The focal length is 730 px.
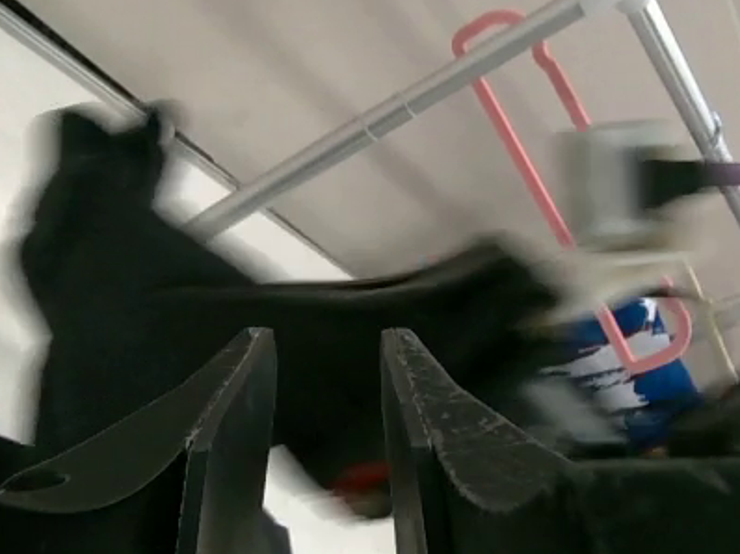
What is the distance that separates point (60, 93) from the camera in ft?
2.171

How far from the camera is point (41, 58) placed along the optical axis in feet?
2.175

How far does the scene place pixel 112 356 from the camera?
0.229 metres

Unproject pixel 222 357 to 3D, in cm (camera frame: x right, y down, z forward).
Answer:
(-2.5, 1.4, 12.4)

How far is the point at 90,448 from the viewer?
0.280 feet

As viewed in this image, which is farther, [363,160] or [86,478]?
[363,160]

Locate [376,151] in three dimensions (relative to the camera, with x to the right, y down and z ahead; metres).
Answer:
(0.007, -0.151, 0.876)

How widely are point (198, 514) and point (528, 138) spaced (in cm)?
83.3

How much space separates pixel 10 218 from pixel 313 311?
42.3 centimetres

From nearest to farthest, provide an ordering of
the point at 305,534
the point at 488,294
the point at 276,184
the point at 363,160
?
1. the point at 488,294
2. the point at 276,184
3. the point at 305,534
4. the point at 363,160

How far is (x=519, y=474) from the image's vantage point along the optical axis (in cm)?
7.5

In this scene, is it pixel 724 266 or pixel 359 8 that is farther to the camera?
pixel 724 266

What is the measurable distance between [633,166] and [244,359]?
153 millimetres

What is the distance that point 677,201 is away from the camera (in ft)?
0.728

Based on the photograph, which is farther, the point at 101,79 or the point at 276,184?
the point at 101,79

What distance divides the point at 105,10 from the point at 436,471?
0.727 metres

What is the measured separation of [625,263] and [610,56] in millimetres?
646

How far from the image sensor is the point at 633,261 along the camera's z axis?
0.220 meters

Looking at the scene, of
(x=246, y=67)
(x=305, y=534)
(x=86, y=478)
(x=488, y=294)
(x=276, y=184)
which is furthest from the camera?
(x=246, y=67)

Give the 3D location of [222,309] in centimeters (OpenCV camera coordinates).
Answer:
(-4.6, 1.0, 22.6)

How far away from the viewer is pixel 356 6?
0.719 m

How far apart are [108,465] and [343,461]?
0.475ft

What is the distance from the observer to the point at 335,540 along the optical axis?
27.70 inches
